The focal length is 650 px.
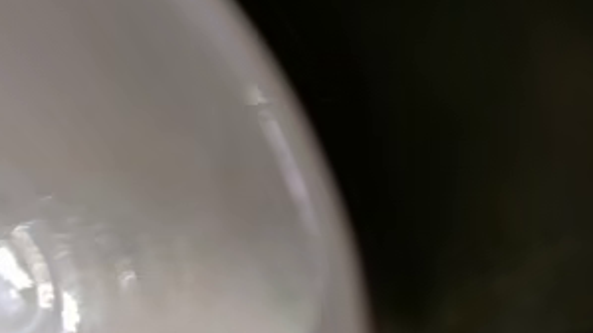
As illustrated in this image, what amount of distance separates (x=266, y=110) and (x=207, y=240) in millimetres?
29

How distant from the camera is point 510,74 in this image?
0.10m

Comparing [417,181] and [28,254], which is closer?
[417,181]

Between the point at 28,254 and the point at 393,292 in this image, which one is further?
the point at 28,254

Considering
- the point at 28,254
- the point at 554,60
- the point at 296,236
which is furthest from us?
the point at 28,254

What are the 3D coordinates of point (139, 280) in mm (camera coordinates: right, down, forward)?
(-32, 23, 131)

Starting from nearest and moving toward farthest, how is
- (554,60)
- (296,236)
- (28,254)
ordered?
(554,60) < (296,236) < (28,254)

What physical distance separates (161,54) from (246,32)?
0.67 inches

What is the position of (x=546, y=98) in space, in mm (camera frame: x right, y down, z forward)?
(38, -10, 97)

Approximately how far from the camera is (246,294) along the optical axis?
123 mm

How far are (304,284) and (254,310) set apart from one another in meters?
0.01

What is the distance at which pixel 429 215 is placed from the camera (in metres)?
0.11

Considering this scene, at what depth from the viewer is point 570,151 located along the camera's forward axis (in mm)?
98

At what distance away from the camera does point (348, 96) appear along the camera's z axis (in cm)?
10.7

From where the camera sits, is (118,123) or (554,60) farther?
(118,123)

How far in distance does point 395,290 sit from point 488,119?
0.114ft

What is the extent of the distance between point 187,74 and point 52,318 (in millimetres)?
67

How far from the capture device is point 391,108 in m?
0.11

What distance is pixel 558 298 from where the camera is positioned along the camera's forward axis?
105 mm

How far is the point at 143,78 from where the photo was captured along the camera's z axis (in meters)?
0.12

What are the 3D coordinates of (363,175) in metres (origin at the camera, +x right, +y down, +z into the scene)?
(0.012, 0.002, 0.110)

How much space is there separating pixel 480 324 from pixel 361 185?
0.03 m

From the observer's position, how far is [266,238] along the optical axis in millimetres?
119
